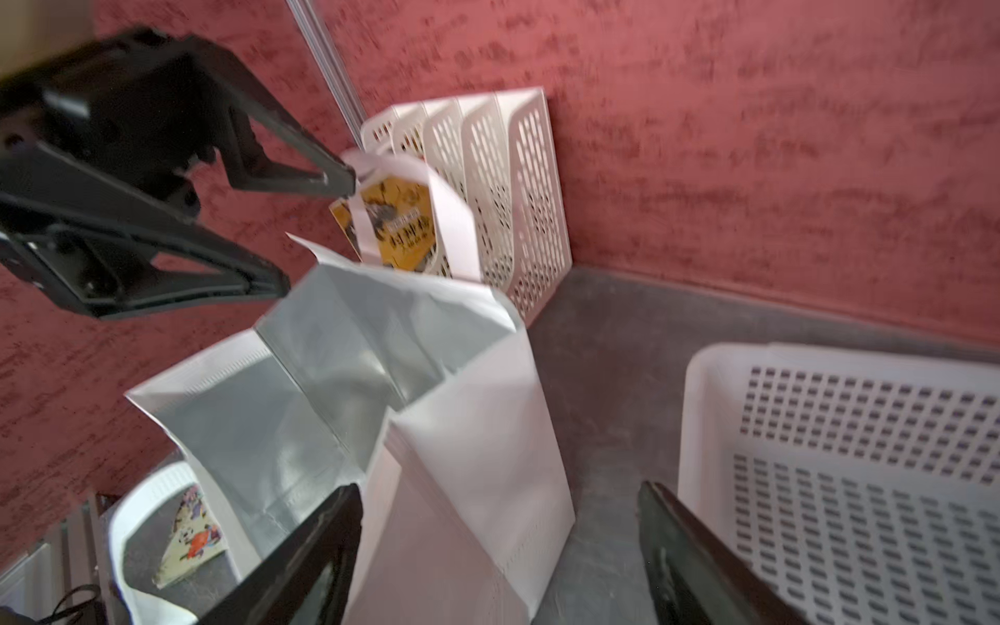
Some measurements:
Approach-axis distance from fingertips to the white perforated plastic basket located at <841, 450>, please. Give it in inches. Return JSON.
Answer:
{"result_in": 6.6}
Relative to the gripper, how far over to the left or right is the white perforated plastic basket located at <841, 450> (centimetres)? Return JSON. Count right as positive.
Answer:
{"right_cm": 31.0}
